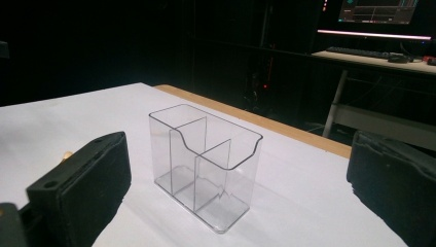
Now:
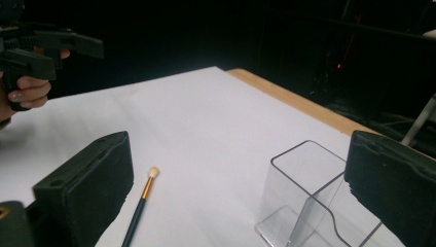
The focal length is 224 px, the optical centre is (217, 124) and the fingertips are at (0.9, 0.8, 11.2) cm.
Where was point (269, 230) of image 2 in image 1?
[166, 181]
